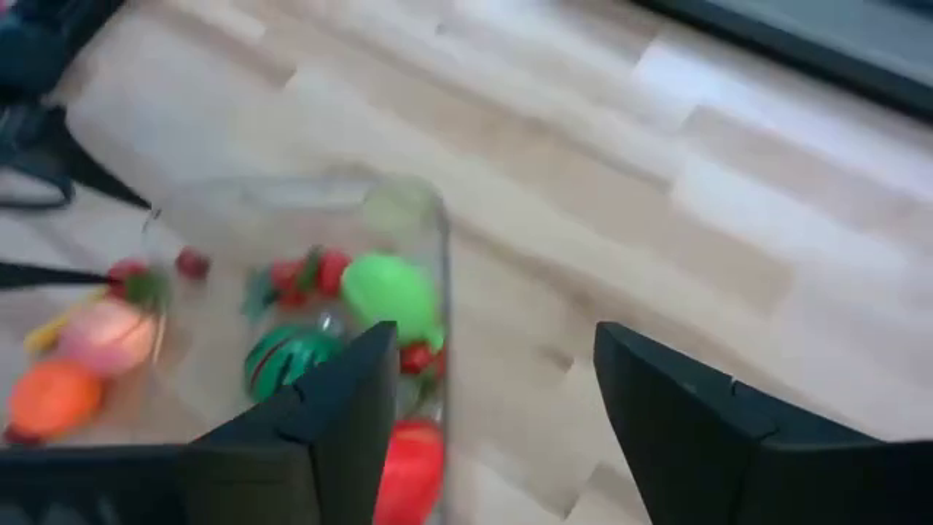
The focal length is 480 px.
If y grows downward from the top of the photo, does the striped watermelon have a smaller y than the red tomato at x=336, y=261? no
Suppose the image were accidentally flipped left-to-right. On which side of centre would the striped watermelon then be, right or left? right
